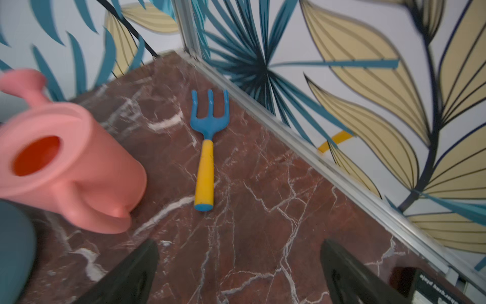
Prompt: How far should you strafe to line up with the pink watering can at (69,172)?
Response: Left by 15.1 centimeters.

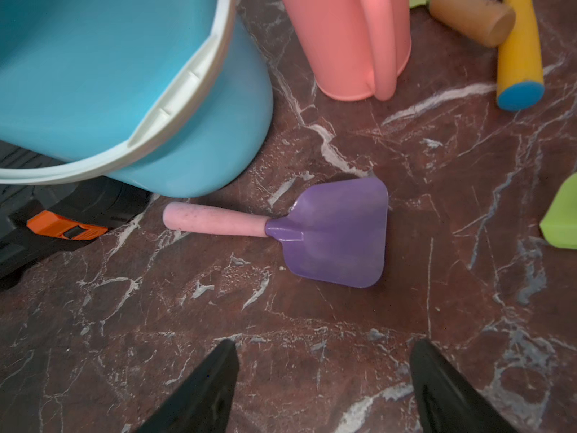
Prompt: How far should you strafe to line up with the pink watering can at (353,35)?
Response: Right by 2.0 centimeters.

